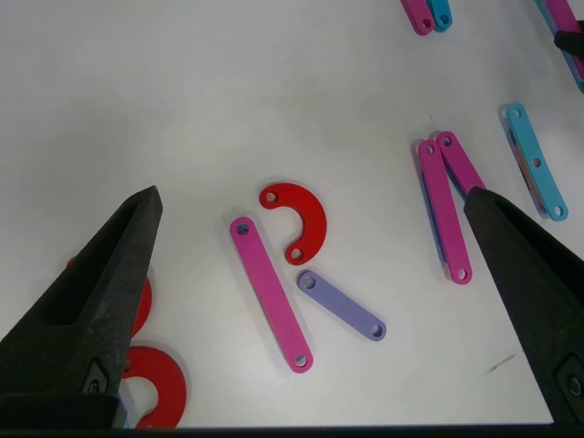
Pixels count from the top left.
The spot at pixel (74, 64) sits 0.298 m from the camera.
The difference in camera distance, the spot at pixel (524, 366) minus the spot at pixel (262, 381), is 0.053 m.
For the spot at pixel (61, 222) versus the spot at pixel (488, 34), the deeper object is the spot at pixel (488, 34).
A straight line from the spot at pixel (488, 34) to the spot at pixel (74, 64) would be 0.377 m long.
